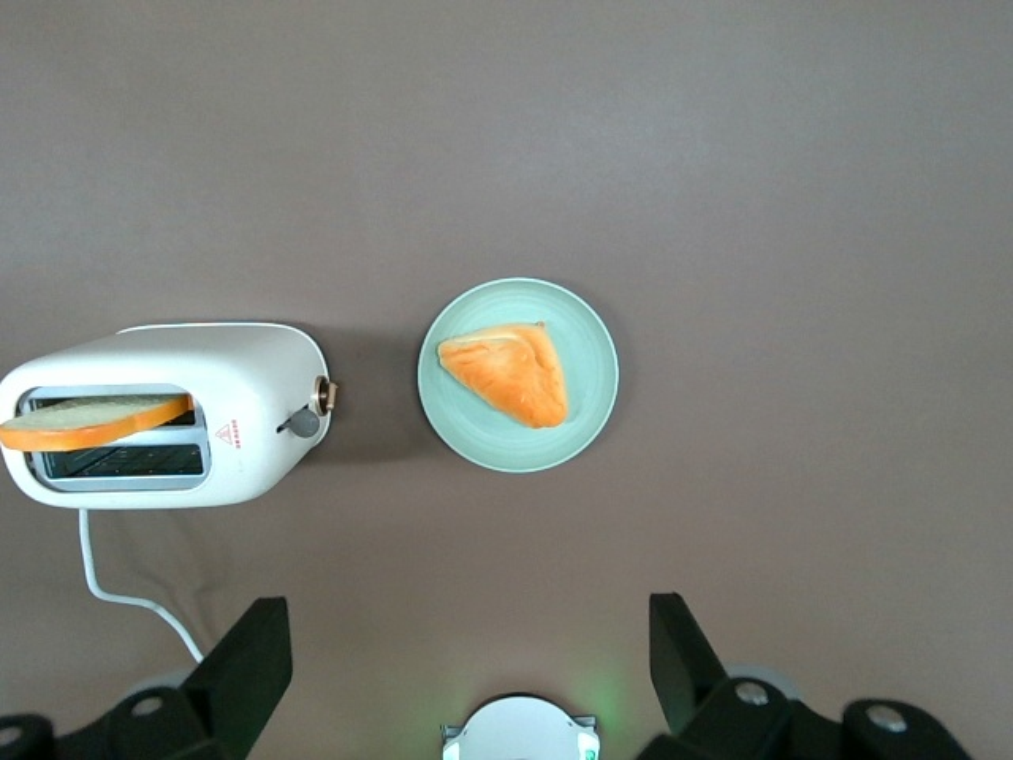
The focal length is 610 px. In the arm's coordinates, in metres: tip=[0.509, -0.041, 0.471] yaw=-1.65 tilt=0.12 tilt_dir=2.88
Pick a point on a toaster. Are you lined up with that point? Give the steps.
Toaster: pixel (261, 380)
Where the gripper would land: (514, 321)
Gap right in the picture ≈ -0.199 m
Gap up in the picture ≈ -0.022 m
Picture right, in the arm's axes = (cos(yaw), sin(yaw)) = (cos(-1.65), sin(-1.65)) = (-0.079, -0.997)
Picture up, in the arm's axes = (-sin(yaw), cos(yaw)) = (0.997, -0.079)
Move = gap right × picture right + gap up × picture up = -0.199 × (-0.079, -0.997) + (-0.022) × (0.997, -0.079) = (-0.006, 0.200) m
Target = tip + move = (0.509, -0.041) + (-0.006, 0.200) = (0.503, 0.159) m
Distance to move = √((-0.006)² + 0.200²) = 0.200 m
Lined up (within 0.02 m)? 0.200 ≥ 0.02, so no
